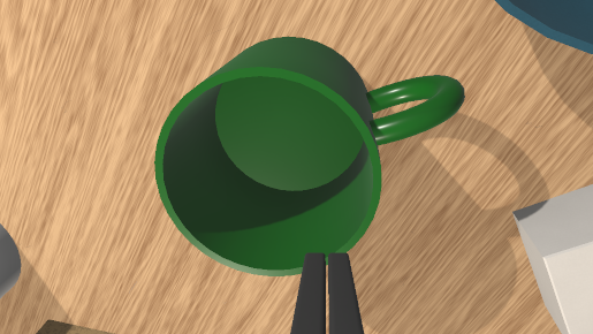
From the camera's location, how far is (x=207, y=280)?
27.9cm

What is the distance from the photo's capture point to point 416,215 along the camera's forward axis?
0.247 m

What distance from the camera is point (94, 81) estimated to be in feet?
0.778

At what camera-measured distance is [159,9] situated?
220mm

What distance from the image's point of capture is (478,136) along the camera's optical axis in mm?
227

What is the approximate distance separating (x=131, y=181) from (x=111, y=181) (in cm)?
1.2

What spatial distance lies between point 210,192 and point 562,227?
16.4 cm

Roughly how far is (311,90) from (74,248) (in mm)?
175

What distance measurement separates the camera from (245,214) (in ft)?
0.699

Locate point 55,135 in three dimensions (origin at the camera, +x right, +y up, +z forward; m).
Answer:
(-0.130, 0.017, 0.252)

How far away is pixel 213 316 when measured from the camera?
0.950ft

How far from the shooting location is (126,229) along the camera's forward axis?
10.66 inches

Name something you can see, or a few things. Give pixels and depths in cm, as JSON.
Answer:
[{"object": "mug", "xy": [286, 153], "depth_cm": 23.7}]

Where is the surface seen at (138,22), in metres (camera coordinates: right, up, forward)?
(-0.075, 0.069, 0.223)

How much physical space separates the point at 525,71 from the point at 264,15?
125mm
